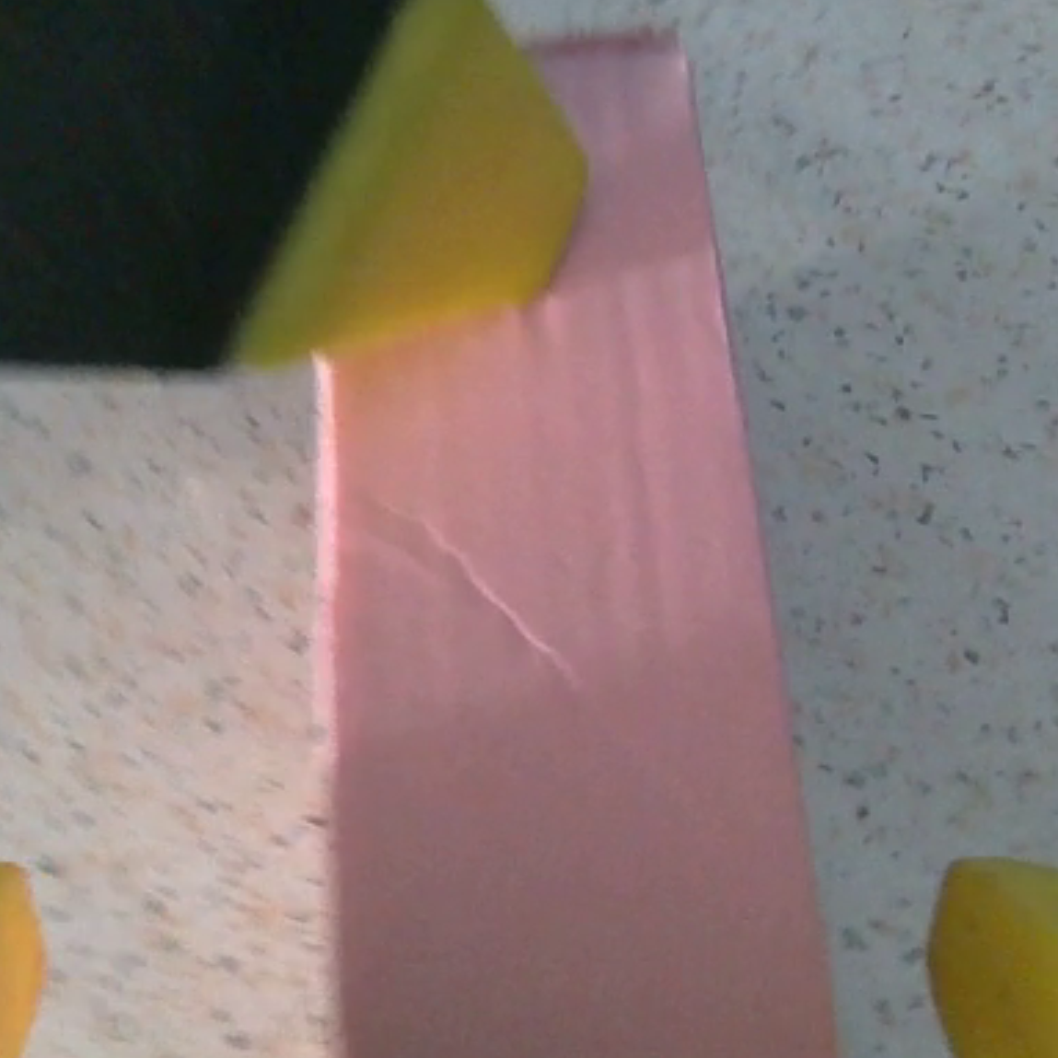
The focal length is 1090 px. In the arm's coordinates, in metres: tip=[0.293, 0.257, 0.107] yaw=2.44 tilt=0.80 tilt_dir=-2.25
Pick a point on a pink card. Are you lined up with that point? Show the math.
Pink card: at (587, 965)
Spot straight below the gripper: (481, 915)
Offset right in the picture ≈ 0.008 m
Offset up in the picture ≈ -0.004 m
Picture right, in the arm's axes = (cos(yaw), sin(yaw)) = (cos(2.44), sin(2.44)) = (-0.764, 0.645)
Picture up, in the arm's axes = (-sin(yaw), cos(yaw)) = (-0.645, -0.764)
Move = offset right * picture right + offset up * picture up = 0.008 * (-0.764, 0.645) + (-0.004) * (-0.645, -0.764) = (-0.004, 0.008) m
Goal = tip + move = (0.293, 0.257) + (-0.004, 0.008) = (0.289, 0.265) m
Distance to move = sqrt((-0.004)^2 + 0.008^2) = 0.009 m
Lined up (within 0.02 m)? 0.009 < 0.02, so yes
